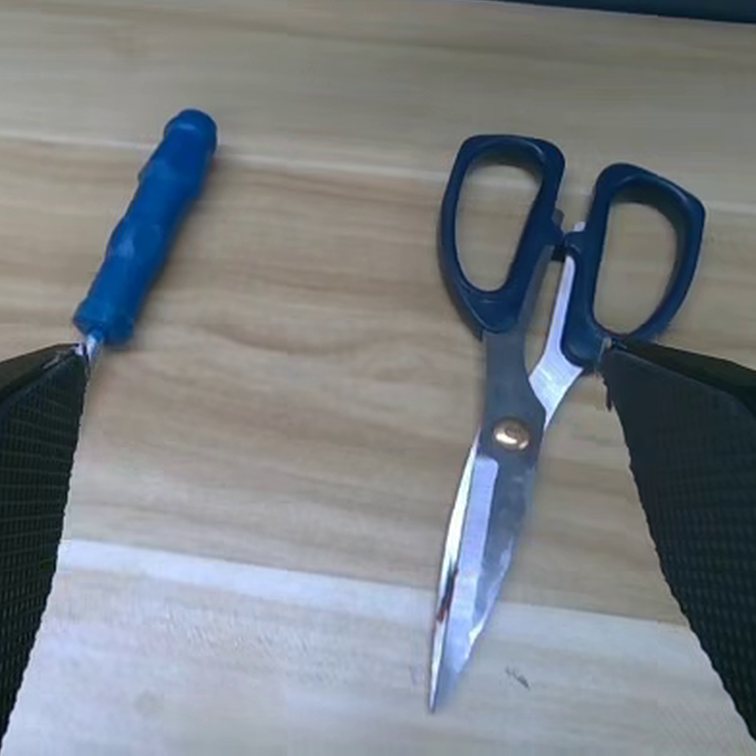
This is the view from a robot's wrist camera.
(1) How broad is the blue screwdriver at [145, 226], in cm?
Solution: 1.9 cm
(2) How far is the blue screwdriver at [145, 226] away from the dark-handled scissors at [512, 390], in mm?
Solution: 130 mm
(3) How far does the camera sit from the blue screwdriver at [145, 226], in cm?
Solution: 25.6 cm
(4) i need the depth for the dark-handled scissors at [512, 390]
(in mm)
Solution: 233 mm
